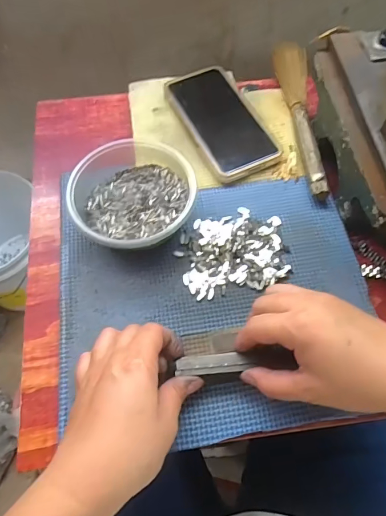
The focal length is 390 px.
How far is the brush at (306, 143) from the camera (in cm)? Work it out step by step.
Opposite edges: (287, 42), (314, 195)
Physical size across the line of sight: about 17.2 cm
Size in the image = sqrt((314 - 287)^2 + (195 - 42)^2) = 155 px
Distance = focal length * physical size / size in the image = 390 * 17.2 / 155 = 43.3 cm
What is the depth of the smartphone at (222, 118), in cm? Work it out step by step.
Opposite edges: (191, 73), (254, 173)
Physical size across the line of sight: about 13.0 cm
Size in the image = sqrt((254 - 191)^2 + (173 - 73)^2) = 118 px
Distance = focal length * physical size / size in the image = 390 * 13.0 / 118 = 43.0 cm
